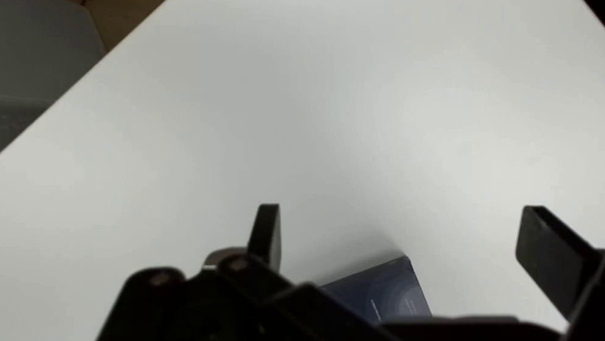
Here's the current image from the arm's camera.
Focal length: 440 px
[INFO] camera-to-point (258, 304) distance (centimeters): 9.7
[INFO] camera-to-point (57, 78) distance (centimeters): 116.5
[INFO] point (11, 25) depth value (centimeters): 108.9
[INFO] dist point (434, 189) to point (258, 304) (centimeters): 41.0
